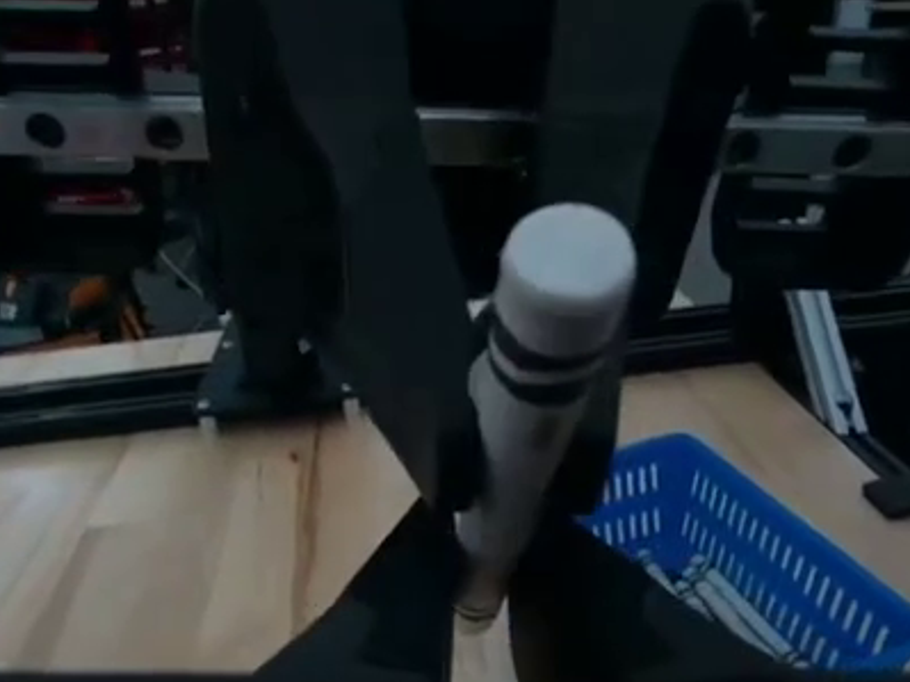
To be level with the blue tray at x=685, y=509, the gripper must still advance 24.2 centimeters.
To reach the blue tray, the hand has to go right.
